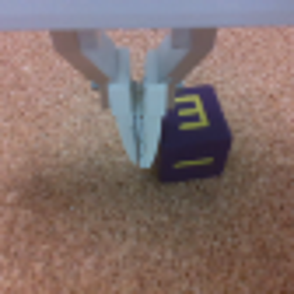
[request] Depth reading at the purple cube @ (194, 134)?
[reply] I'd estimate 17.6 cm.
